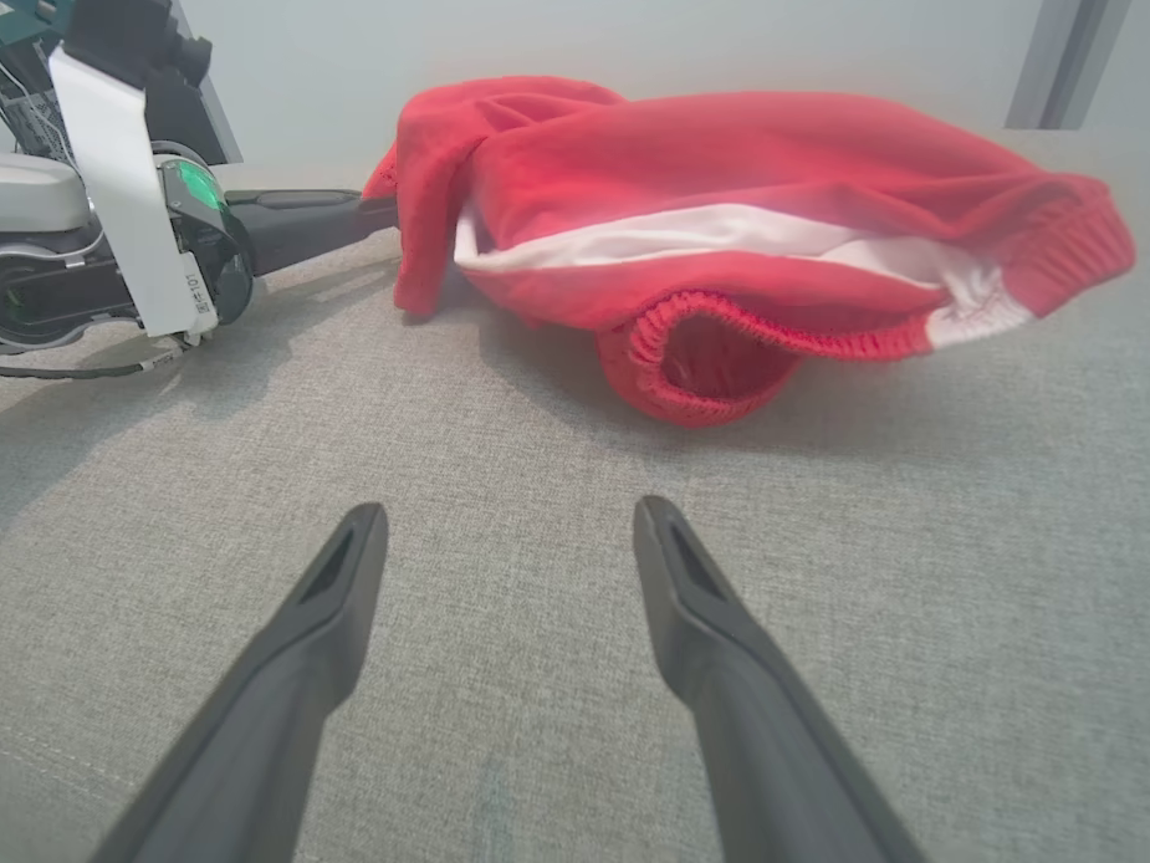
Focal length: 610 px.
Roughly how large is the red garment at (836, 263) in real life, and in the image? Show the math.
Physical size ≈ 19.7 cm
Edge pixels: (403, 238), (1106, 279)
Size in pixels = √((1106 - 403)² + (279 - 238)²) = 704 px
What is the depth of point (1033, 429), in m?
0.172
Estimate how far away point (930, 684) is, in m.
0.137
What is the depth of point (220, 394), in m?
0.248
